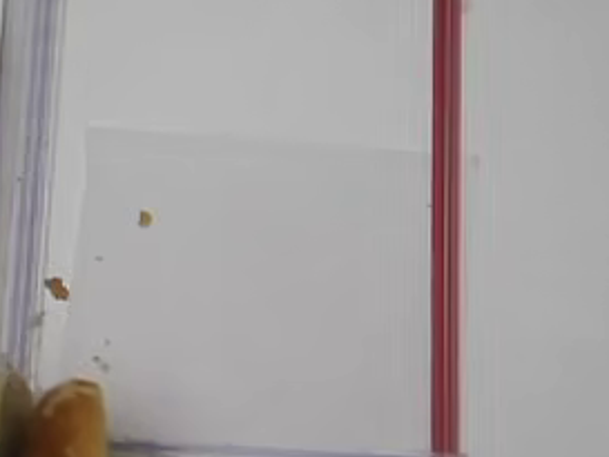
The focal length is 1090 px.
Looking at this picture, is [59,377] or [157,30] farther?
[157,30]

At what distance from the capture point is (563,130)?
428 millimetres

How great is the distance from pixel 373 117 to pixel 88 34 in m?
0.12

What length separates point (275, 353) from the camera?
41.4 cm

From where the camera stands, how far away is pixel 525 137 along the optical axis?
0.43 meters

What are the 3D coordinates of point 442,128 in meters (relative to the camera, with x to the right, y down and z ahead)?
(0.054, -0.039, 0.430)

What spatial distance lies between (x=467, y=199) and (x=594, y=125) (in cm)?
5.6

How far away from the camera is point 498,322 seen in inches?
16.25

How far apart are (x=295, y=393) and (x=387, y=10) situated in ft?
0.52

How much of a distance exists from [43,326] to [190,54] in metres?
0.12

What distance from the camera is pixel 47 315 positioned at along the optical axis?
0.42 metres

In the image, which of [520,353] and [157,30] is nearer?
[520,353]

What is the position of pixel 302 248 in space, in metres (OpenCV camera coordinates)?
(-0.001, 0.008, 0.423)

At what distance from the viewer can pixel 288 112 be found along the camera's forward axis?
435 millimetres

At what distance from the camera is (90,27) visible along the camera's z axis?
447mm

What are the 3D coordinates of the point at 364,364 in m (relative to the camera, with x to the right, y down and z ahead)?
(0.023, 0.051, 0.411)

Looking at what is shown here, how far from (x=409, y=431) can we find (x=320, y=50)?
0.15 metres

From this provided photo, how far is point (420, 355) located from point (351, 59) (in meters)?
0.12

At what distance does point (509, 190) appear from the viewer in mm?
423

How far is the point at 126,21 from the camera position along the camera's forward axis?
447 millimetres
